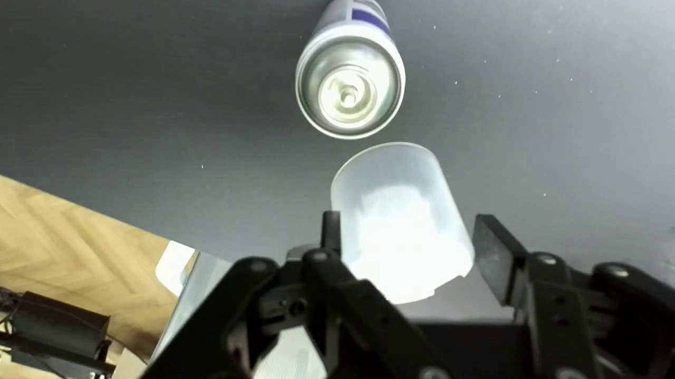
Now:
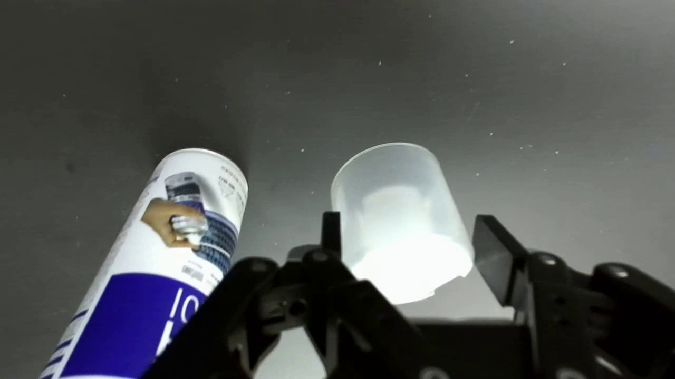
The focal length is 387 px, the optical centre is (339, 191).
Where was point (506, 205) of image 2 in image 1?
[543, 127]
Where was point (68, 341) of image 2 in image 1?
[343, 13]
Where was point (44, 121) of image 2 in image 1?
out of view
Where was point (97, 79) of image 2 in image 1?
out of view
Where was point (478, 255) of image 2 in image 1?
on the gripper
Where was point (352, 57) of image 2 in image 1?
out of view
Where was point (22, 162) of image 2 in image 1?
out of view
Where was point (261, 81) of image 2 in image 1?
out of view
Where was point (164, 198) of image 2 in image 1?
out of view
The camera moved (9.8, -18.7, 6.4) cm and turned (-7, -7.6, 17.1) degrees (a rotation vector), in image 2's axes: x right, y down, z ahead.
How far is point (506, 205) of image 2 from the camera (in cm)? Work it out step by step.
Same point in image 1: (543, 127)
Lens distortion: small
With the camera's turn undone = (543, 127) rotated by (7, 7.6, -17.1) degrees = (583, -3)
Parallax in y = -3 - 205 = -208 px
Pixels from centre = -3 - 191 = -194 px
Depth = (focal length * move down - pixels from centre * move ahead) / parallax = (387 * (-18.7) - (-194) * 6.4) / (-208) = (-7236.9 - (-1241.6)) / (-208) = -5995.3 / (-208) = 28.8 cm
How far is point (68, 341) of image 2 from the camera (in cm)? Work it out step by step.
Same point in image 1: (343, 13)
Lens distortion: small
With the camera's turn undone = (343, 13) rotated by (7, 7.6, -17.1) degrees = (332, -48)
Parallax in y = -48 - 341 = -389 px
Pixels from centre = -48 - 191 = -239 px
Depth = (focal length * move down - pixels from centre * move ahead) / parallax = (387 * (-18.7) - (-239) * 6.4) / (-389) = (-7236.9 - (-1529.6)) / (-389) = -5707.3 / (-389) = 14.7 cm
